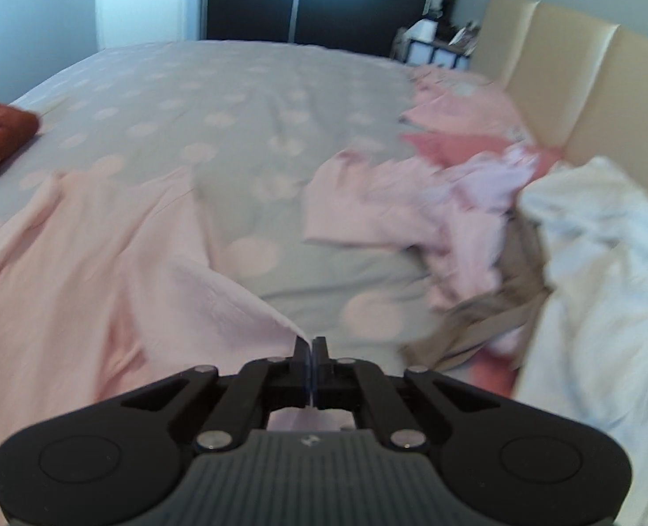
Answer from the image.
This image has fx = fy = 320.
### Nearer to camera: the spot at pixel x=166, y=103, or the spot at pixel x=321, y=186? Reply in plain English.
Going with the spot at pixel x=321, y=186.

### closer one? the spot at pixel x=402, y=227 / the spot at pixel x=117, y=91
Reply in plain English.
the spot at pixel x=402, y=227

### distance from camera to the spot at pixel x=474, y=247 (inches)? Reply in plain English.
It's 15.1 inches away.

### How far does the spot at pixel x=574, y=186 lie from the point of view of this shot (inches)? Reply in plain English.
The depth is 13.8 inches.

